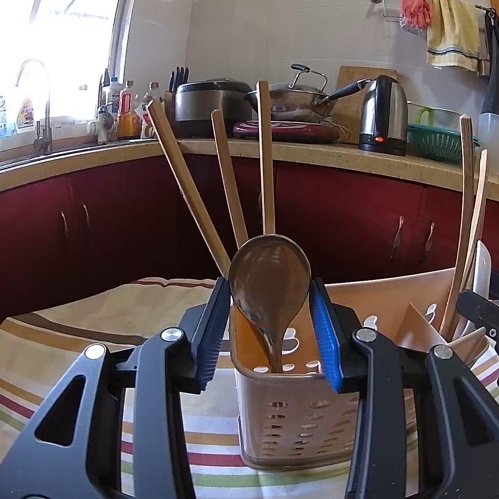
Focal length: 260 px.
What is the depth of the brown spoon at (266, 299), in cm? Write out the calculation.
Physical size ≈ 3.3 cm
Opposite edges: (230, 287), (299, 311)
Apparent size = sqrt((299 - 230)^2 + (311 - 287)^2) = 73 px
Distance from the camera = focal length * physical size / apparent size = 260 * 3.3 / 73 = 11.8 cm
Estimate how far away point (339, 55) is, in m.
0.97
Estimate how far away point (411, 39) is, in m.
0.79
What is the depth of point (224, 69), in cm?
125.3
